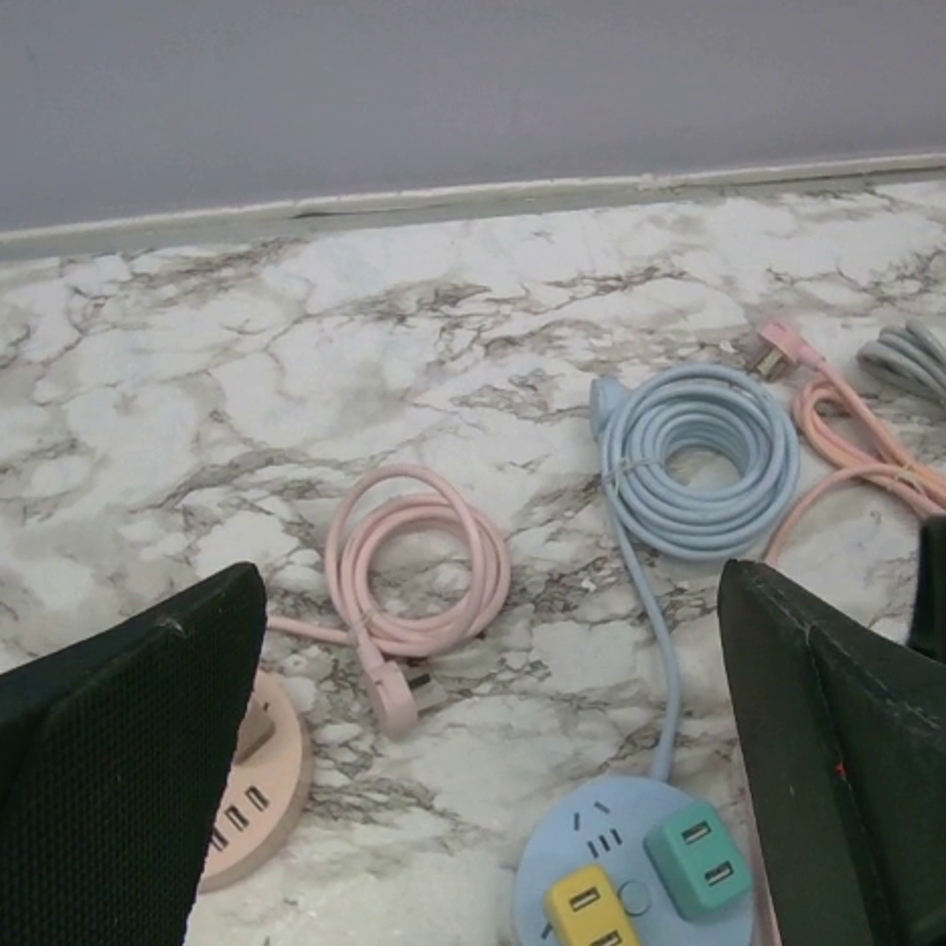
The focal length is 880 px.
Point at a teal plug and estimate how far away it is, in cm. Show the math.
Pixel: (701, 874)
Edge pixels: (663, 880), (734, 841)
Span in pixels = √((734 - 663)² + (880 - 841)²) = 81 px
True span ≈ 3.6 cm
Distance = focal length · true span / span in pixels = 880 · 3.6 / 81 = 39.1 cm
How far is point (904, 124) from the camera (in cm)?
70.5
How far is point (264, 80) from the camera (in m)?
0.582
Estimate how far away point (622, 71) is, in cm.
62.4
